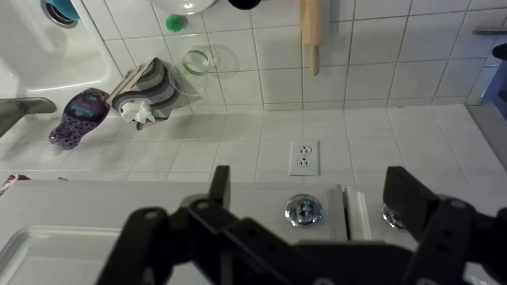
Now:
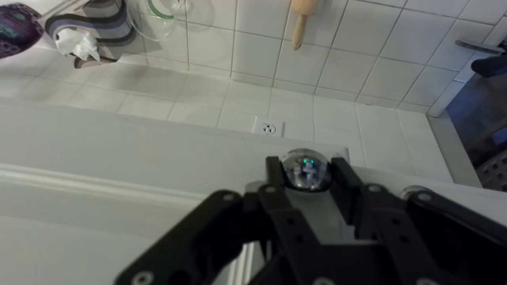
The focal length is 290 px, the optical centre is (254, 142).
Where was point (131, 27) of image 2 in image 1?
[174, 89]
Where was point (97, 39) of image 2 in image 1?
[150, 105]
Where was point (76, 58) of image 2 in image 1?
[137, 123]
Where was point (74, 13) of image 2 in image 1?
[131, 90]
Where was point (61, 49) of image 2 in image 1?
[125, 119]
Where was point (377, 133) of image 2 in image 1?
[413, 134]
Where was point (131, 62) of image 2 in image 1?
[180, 114]
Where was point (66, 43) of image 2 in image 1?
[128, 113]
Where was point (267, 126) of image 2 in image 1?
[303, 148]
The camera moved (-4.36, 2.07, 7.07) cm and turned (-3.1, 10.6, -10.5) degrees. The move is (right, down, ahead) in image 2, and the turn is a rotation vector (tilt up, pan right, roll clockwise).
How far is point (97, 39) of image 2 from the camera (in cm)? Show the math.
Match in image 1: (150, 105)
Lens distortion: small
Without the rotation = (150, 105) rotated by (3.1, -10.6, 10.5) degrees = (94, 59)
Shift in y = 59 - 39 = 20 px
Pixels from centre = 59 - 142 = -83 px
Depth = (focal length * move down - pixels from centre * move ahead) / shift = (290 * 2.07 - (-83) * 7.07) / 20 = (600.3 - (-586.81)) / 20 = 1187.11 / 20 = 59.4 cm
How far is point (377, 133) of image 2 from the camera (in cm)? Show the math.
Match in image 1: (413, 134)
Lens distortion: small
Without the rotation = (413, 134) rotated by (3.1, -10.6, 10.5) degrees = (350, 142)
Shift in x = 350 - 377 = -27 px
Pixels from centre = 350 - 254 = 96 px
Depth = (focal length * move right - pixels from centre * move ahead) / shift = (290 * (-4.36) - 96 * 7.07) / (-27) = (-1264.4 - 678.72) / (-27) = -1943.12 / (-27) = 72.0 cm
